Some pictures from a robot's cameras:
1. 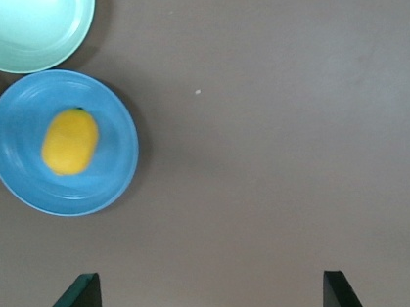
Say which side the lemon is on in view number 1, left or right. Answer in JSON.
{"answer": "left"}
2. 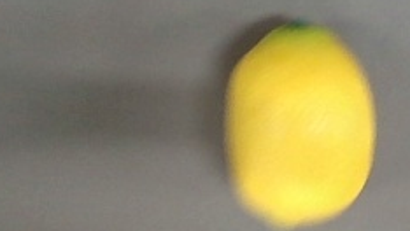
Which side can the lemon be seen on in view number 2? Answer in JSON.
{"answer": "right"}
